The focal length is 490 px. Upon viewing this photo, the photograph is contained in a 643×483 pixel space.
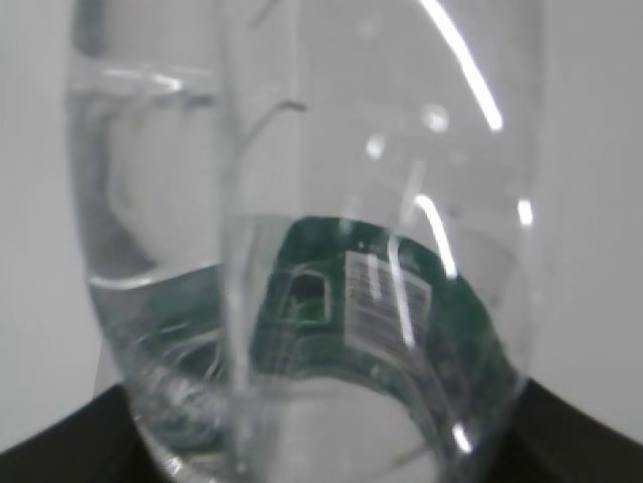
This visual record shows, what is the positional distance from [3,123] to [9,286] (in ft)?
0.333

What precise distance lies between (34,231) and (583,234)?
35.5cm

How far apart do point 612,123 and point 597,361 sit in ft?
0.457

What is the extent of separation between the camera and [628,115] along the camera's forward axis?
292mm

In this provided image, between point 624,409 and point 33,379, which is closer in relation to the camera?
point 624,409

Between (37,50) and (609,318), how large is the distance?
40.4 centimetres

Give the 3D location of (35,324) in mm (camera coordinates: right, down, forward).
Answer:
(-199, 70, 344)

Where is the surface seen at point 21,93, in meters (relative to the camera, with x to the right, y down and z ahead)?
(-0.197, -0.085, 0.325)

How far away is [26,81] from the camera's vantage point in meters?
0.330

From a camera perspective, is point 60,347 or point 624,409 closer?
point 624,409

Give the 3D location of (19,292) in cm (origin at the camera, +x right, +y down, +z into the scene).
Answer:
(-19.9, 4.5, 32.5)

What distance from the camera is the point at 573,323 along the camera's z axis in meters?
0.292

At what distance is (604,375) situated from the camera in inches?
11.15

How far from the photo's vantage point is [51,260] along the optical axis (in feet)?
1.193

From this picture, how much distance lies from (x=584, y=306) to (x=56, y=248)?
1.184 ft

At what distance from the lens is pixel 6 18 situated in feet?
1.007

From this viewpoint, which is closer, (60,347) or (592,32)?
(592,32)

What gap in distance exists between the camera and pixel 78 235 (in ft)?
1.306

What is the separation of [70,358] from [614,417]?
0.381 metres

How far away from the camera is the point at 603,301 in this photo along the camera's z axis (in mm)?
287

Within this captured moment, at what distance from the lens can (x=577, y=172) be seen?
29.8 cm
